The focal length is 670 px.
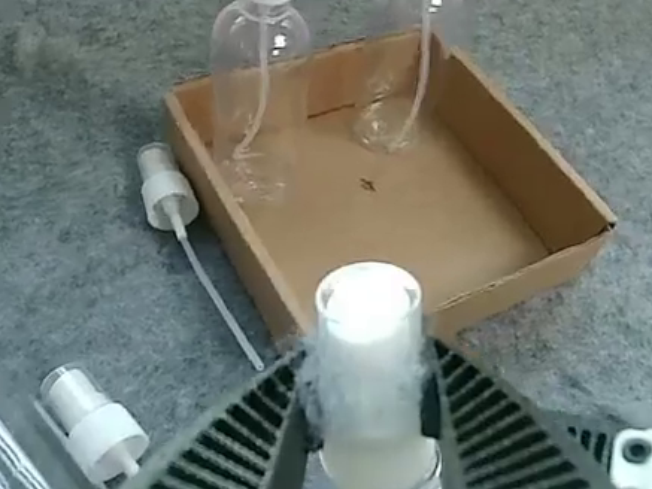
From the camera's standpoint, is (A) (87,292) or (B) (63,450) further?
(A) (87,292)

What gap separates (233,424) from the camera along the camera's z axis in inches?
4.16

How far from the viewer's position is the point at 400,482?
0.13m

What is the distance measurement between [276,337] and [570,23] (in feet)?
0.92

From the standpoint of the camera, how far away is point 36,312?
0.26m

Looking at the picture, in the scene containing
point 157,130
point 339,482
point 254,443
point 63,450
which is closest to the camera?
point 254,443

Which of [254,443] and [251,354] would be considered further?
[251,354]

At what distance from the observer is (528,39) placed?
0.40 m

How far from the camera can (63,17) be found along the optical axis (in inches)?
13.83

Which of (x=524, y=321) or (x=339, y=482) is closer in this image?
(x=339, y=482)

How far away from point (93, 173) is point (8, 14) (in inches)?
4.42

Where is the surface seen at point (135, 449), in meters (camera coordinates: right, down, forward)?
(-0.065, 0.071, 0.235)

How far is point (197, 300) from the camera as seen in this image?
0.27m

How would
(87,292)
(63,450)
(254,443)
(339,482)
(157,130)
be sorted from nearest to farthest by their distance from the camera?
(254,443) < (339,482) < (63,450) < (87,292) < (157,130)

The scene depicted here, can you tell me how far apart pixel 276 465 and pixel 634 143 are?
0.32 meters

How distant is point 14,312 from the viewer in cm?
26.1

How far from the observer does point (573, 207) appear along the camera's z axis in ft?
0.97

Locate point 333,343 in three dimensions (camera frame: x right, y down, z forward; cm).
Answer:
(0.1, 1.7, 11.7)

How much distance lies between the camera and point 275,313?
0.842ft

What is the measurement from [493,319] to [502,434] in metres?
0.19

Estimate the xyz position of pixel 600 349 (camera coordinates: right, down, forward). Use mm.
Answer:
(116, 44, 278)

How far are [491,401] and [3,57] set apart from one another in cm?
30.7

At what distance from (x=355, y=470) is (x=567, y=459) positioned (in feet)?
0.15
